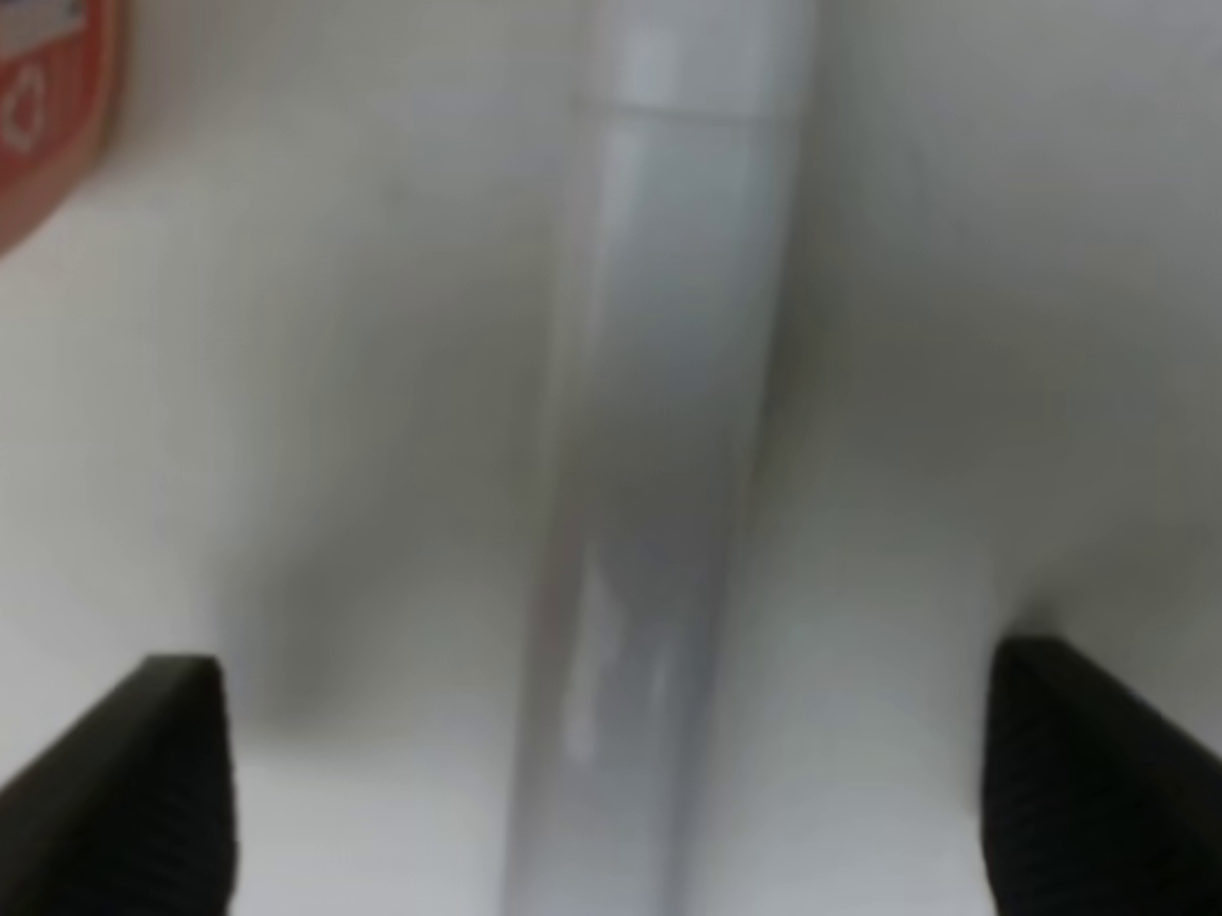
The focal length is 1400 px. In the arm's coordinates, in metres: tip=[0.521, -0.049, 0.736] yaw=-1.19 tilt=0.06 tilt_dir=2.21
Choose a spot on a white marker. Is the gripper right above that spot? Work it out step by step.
White marker: pixel (681, 379)
Going straight down, the gripper lands at: (619, 658)
Error right in the picture ≈ 0.005 m
Error up in the picture ≈ 0.027 m
Picture right, in the arm's axes = (cos(yaw), sin(yaw)) = (cos(-1.19), sin(-1.19)) = (0.372, -0.928)
Picture up, in the arm's axes = (-sin(yaw), cos(yaw)) = (0.928, 0.372)
Move = error right · picture right + error up · picture up = 0.005 · (0.372, -0.928) + 0.027 · (0.928, 0.372) = (0.027, 0.005) m
New position = tip + move = (0.521, -0.049) + (0.027, 0.005) = (0.548, -0.044) m
Length of the move = √(0.027² + 0.005²) = 0.027 m
Lined up (within 0.02 m)? 0.027 ≥ 0.02, so no
